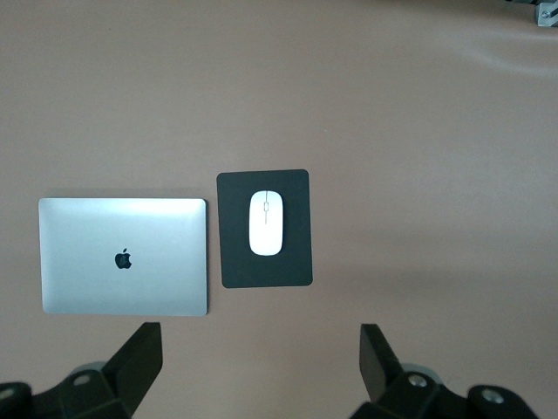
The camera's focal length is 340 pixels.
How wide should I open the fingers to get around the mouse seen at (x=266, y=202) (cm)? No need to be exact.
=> 6 cm
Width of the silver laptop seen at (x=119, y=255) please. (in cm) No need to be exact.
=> 21 cm
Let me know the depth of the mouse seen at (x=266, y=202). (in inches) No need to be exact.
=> 23 in
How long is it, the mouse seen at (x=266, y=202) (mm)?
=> 113 mm
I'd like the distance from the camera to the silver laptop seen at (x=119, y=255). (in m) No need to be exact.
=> 0.60 m
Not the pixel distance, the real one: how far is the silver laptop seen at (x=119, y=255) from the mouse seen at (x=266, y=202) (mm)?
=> 282 mm
